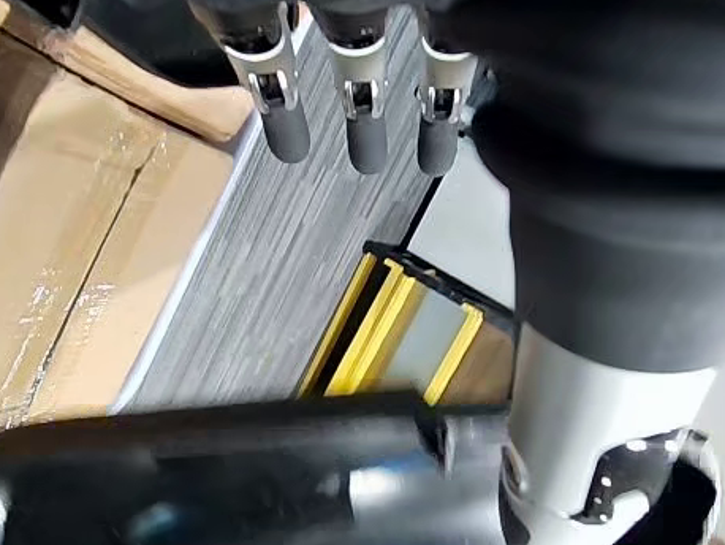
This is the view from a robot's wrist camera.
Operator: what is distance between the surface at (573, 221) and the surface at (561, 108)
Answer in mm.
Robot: 15
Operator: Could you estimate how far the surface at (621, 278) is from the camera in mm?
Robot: 62
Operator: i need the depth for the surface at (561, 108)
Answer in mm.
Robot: 61
